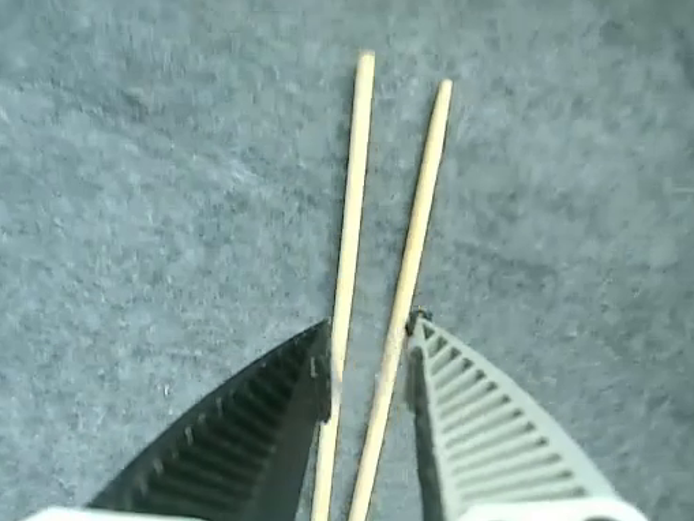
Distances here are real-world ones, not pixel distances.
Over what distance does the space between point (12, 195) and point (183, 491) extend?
149 mm

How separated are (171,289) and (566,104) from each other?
143 mm

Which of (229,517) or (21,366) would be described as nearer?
(229,517)

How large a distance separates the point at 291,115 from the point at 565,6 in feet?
0.313

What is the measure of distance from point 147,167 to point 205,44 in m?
0.043

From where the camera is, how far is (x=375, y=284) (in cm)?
20.5

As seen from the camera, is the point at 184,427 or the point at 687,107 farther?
the point at 687,107

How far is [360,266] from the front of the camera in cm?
20.4

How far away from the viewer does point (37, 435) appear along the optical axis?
20.3cm

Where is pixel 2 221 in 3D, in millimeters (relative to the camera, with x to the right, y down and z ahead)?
(-110, -12, 198)

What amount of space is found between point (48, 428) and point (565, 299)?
6.92 inches

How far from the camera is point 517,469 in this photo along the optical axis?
8.6 cm

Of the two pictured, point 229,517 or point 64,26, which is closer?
point 229,517

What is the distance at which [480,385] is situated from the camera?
106 mm

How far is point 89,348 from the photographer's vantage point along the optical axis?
203 millimetres

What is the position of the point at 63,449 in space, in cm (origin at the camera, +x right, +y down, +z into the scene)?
(-9.2, 6.1, 20.3)

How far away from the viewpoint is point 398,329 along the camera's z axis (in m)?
0.206

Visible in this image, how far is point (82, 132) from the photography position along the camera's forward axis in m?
0.196

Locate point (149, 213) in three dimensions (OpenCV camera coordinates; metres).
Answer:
(-0.064, -0.015, 0.200)

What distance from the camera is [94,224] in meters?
0.200

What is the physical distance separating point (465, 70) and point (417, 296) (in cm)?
7.6
